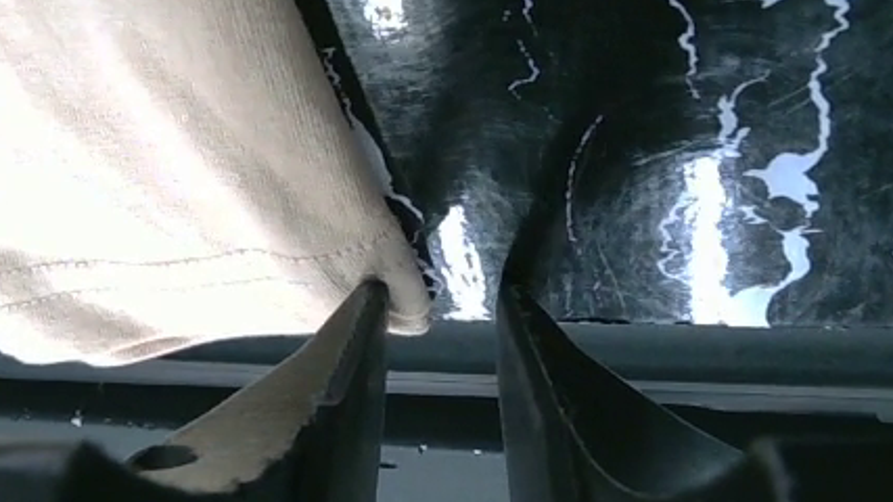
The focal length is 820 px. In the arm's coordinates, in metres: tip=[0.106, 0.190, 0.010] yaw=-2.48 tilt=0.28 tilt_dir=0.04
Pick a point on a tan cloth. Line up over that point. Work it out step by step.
Tan cloth: pixel (44, 55)
Spot straight below the gripper: (443, 295)
Offset right in the picture ~ -0.061 m
Offset up in the picture ~ 0.047 m
Picture right, in the arm's axes = (cos(yaw), sin(yaw)) = (cos(-2.48), sin(-2.48)) = (-0.789, -0.614)
Picture up, in the arm's axes = (-sin(yaw), cos(yaw)) = (0.614, -0.789)
Move = offset right * picture right + offset up * picture up = -0.061 * (-0.789, -0.614) + 0.047 * (0.614, -0.789) = (0.077, 0.000) m
New position = tip + move = (0.106, 0.190) + (0.077, 0.000) = (0.183, 0.190) m
Distance to move = sqrt(0.077**2 + 0.000**2) = 0.077 m
Lined up already (within 0.02 m)? 0.077 >= 0.02, so no
